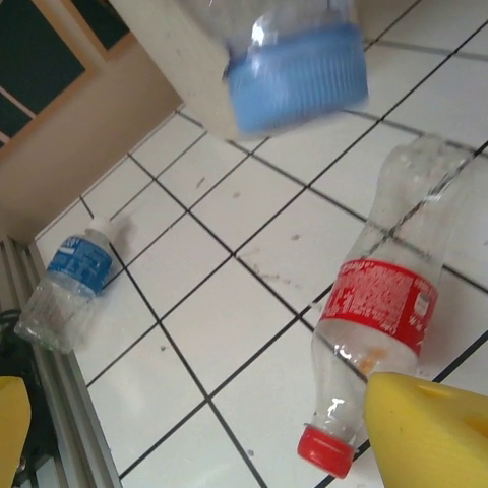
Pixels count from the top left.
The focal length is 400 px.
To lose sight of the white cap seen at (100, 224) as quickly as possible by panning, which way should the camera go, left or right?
Right

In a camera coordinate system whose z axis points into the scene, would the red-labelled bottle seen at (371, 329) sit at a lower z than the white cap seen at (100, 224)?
Yes

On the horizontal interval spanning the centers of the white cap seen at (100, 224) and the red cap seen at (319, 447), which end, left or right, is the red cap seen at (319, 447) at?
Right

